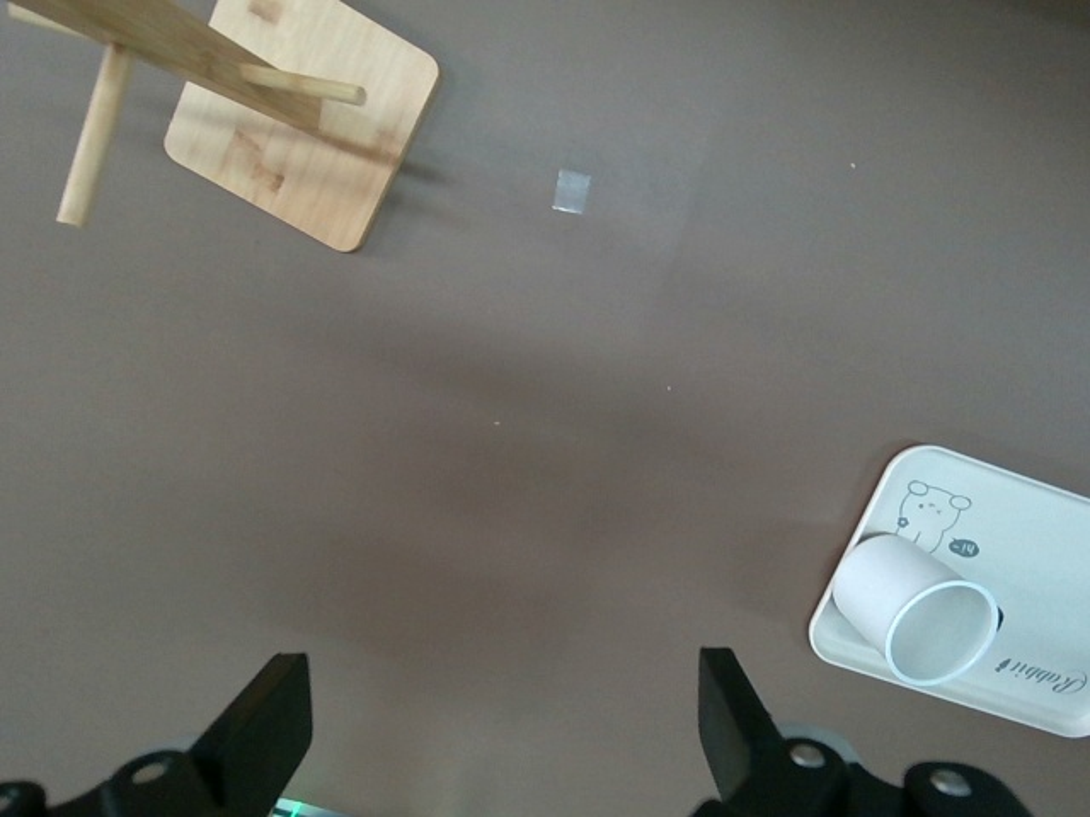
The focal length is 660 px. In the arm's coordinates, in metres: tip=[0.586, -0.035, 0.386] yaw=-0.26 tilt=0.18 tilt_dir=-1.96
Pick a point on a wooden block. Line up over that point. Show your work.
Wooden block: at (324, 182)
Going straight down, the gripper lands at: (548, 364)
Gap right in the picture: about -0.168 m
Gap up in the picture: about 0.145 m
Picture right, in the arm's axes = (cos(yaw), sin(yaw)) = (cos(-0.26), sin(-0.26)) = (0.966, -0.257)
Picture up, in the arm's axes = (-sin(yaw), cos(yaw)) = (0.257, 0.966)
Move = gap right * picture right + gap up * picture up = -0.168 * (0.966, -0.257) + 0.145 * (0.257, 0.966) = (-0.125, 0.183) m
New position = tip + move = (0.586, -0.035) + (-0.125, 0.183) = (0.461, 0.148) m
Length of the move = sqrt((-0.125)^2 + 0.183^2) = 0.222 m
Lined up before moving (within 0.02 m)? 0.222 >= 0.02, so no
